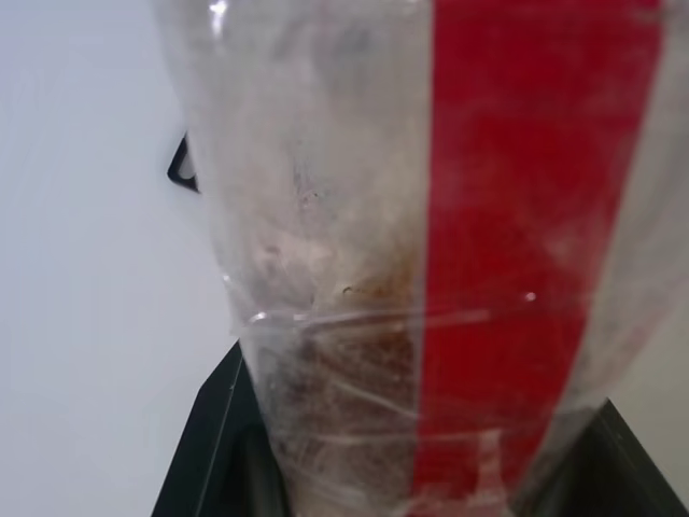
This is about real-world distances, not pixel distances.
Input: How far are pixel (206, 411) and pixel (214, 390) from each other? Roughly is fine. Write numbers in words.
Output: five millimetres
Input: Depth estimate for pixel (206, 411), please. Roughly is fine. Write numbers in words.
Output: sixty-eight millimetres
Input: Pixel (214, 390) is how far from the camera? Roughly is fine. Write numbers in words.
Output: seventy-two millimetres
